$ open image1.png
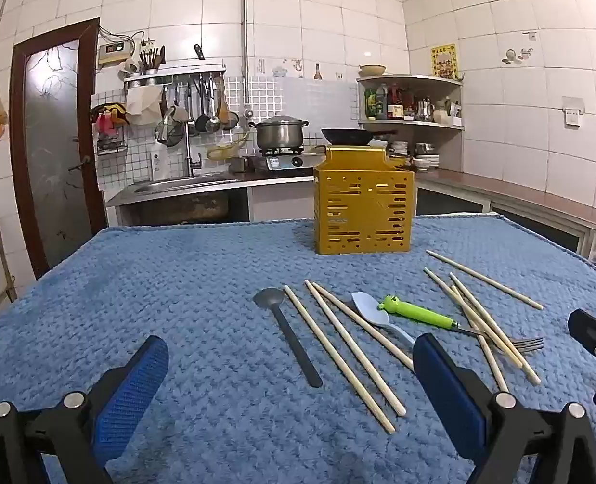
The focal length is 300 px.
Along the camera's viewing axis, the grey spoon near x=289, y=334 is 0.27m out.
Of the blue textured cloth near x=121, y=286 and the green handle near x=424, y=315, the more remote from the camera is the blue textured cloth.
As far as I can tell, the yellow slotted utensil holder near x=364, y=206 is 0.44m from the camera.
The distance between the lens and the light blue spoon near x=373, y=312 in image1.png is 0.29m.
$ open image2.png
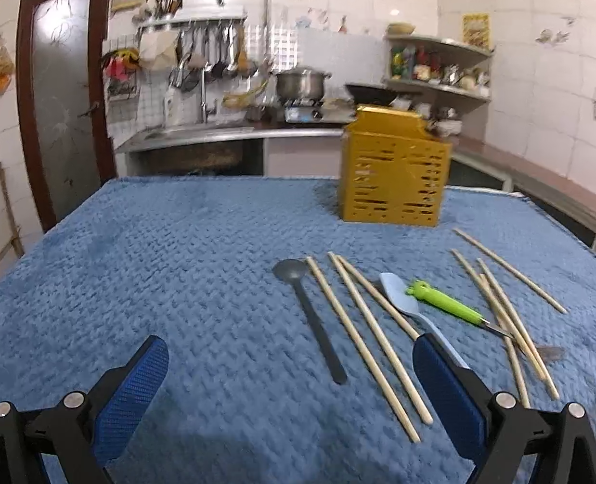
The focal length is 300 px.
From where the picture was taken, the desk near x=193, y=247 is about 0.35m away.
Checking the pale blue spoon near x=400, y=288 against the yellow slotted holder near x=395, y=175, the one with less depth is the pale blue spoon.
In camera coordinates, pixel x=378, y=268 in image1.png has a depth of 0.41m.
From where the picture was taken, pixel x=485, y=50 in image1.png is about 1.34m away.
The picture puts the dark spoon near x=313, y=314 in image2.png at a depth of 0.26m.
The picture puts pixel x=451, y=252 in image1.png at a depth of 0.46m.
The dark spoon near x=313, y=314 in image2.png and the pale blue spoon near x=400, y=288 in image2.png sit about 0.09m from each other.
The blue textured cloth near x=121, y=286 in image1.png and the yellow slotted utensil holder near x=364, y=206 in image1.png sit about 0.38m from each other.
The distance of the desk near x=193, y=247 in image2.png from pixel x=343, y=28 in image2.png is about 1.88m.
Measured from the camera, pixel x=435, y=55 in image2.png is 1.60m away.
